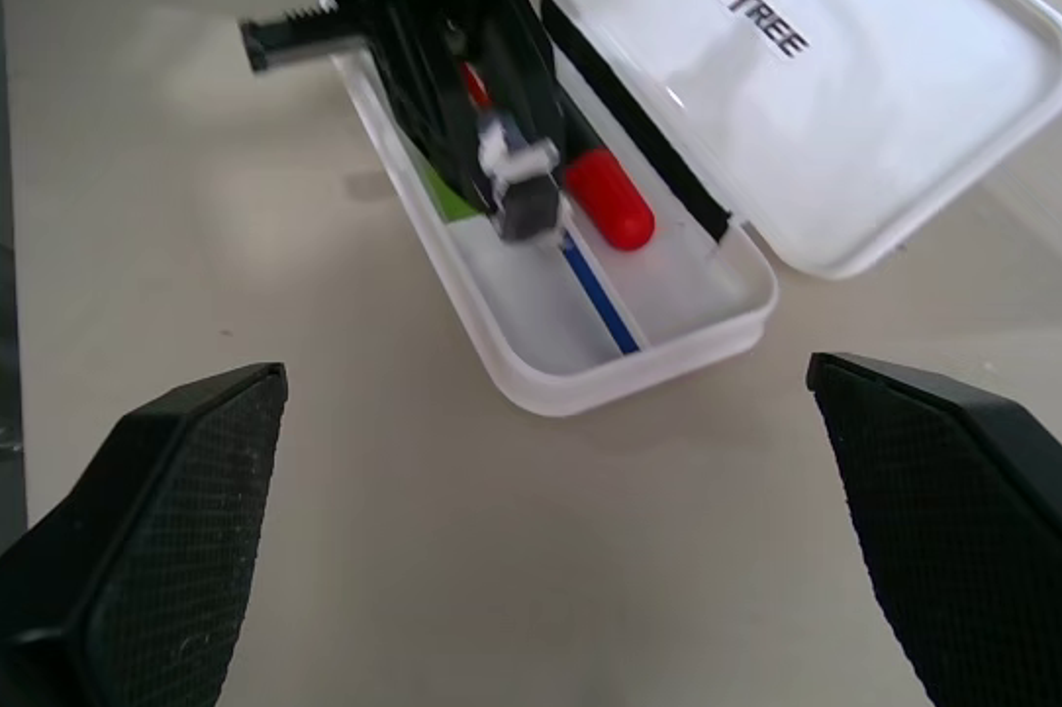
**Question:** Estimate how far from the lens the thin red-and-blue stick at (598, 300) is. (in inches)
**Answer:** 9.0

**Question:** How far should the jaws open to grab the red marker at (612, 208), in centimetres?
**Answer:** 1.8

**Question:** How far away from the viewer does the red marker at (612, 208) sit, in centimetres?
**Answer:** 24.5

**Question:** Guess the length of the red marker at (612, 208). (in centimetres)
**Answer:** 3.6

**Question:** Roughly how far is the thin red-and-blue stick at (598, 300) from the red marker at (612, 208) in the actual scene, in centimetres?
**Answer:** 3.4

